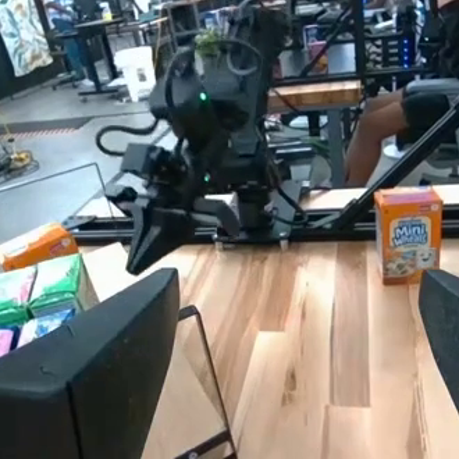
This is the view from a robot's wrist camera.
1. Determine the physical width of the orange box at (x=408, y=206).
7.8 cm.
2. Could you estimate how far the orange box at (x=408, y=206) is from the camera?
55.1 cm.
